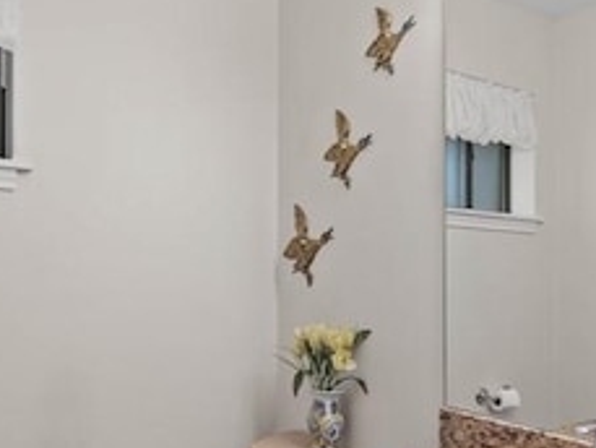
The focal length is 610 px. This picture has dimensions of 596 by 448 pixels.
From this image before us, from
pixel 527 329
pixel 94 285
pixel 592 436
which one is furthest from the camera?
pixel 94 285

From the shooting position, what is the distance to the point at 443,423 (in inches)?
51.3

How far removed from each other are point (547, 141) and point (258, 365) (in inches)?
46.6

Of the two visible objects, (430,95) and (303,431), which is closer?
(430,95)

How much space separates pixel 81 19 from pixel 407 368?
1.31 meters

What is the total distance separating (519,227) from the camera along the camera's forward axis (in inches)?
49.2

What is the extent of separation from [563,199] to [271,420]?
1238 millimetres

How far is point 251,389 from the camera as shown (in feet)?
6.42

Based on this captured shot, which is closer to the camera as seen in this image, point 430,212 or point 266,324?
point 430,212

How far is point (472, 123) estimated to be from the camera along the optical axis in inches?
53.7

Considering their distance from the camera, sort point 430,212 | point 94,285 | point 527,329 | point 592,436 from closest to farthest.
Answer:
point 592,436, point 527,329, point 430,212, point 94,285

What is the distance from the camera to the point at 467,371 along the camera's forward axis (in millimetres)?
1291

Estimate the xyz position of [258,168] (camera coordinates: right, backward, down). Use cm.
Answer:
(-12, -208, -16)

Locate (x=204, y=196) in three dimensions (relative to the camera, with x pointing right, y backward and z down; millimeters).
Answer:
(-283, -1968, -64)

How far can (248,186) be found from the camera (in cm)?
205

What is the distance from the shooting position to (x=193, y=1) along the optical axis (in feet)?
6.70

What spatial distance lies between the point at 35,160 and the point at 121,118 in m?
0.27

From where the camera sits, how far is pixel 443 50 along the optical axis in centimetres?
145

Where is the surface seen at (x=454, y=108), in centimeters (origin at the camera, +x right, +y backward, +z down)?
(36, -140, -24)

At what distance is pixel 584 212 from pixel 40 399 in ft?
4.72

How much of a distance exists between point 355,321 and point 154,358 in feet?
2.04

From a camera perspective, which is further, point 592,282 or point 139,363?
point 139,363

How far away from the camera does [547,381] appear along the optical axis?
44.1 inches
